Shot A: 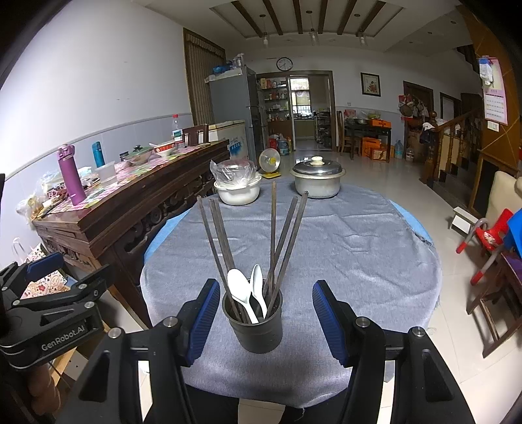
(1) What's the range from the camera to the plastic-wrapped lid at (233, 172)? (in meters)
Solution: 0.678
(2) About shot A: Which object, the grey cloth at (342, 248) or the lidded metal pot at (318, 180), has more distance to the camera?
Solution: lidded metal pot
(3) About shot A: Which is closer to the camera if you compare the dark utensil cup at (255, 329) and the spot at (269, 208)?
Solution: dark utensil cup at (255, 329)
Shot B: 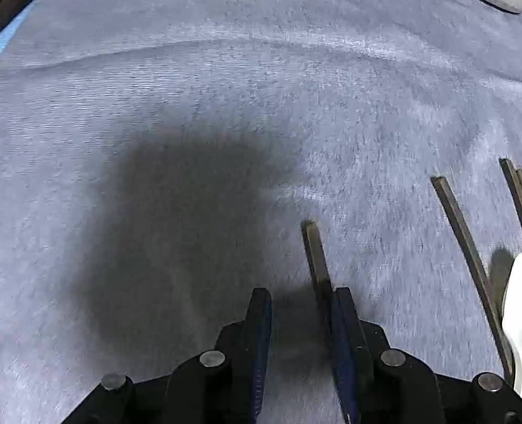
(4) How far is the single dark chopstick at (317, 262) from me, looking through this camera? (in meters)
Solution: 0.139
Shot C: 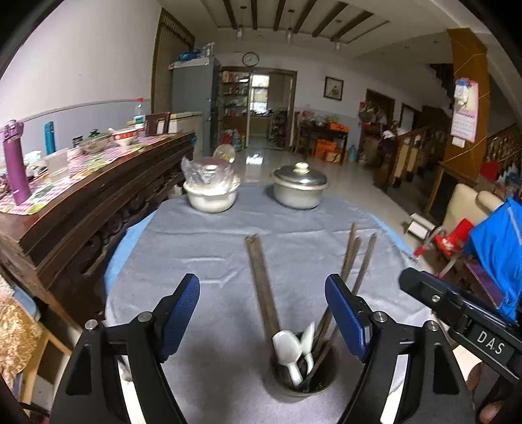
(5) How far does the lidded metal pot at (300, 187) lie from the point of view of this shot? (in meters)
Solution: 0.633
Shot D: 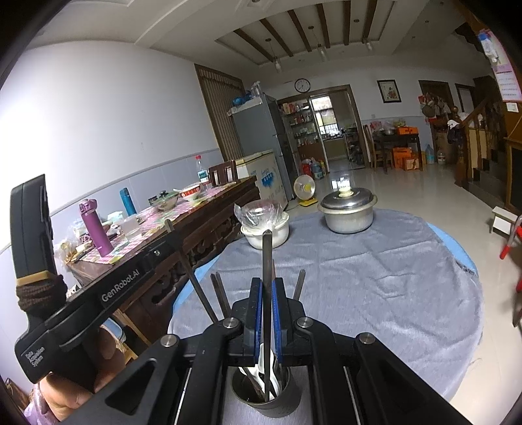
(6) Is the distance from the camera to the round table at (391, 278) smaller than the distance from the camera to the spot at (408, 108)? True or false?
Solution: True.
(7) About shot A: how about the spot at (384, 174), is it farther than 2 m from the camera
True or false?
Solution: True.
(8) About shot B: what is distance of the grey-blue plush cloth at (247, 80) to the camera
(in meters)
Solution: 0.172
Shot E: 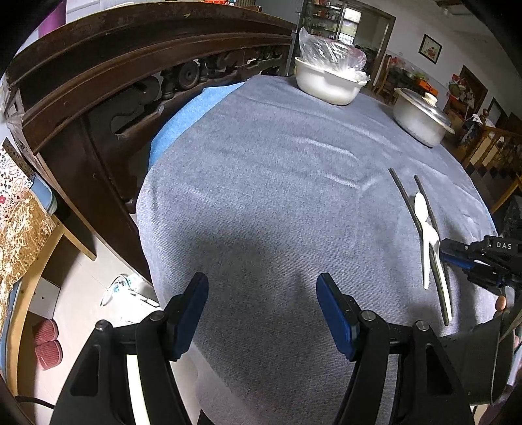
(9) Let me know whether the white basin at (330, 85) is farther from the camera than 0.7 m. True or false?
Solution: False.
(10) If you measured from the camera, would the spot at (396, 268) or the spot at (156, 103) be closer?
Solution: spot at (396, 268)
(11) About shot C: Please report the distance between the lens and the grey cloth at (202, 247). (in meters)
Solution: 0.484
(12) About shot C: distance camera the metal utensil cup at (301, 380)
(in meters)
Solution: 0.194
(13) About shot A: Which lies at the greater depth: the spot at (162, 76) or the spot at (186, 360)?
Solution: spot at (162, 76)
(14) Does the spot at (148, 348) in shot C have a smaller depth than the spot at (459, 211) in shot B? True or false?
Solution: True.
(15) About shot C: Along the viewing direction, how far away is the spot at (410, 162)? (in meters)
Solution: 2.611
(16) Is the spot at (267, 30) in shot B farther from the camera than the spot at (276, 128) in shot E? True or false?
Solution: False.
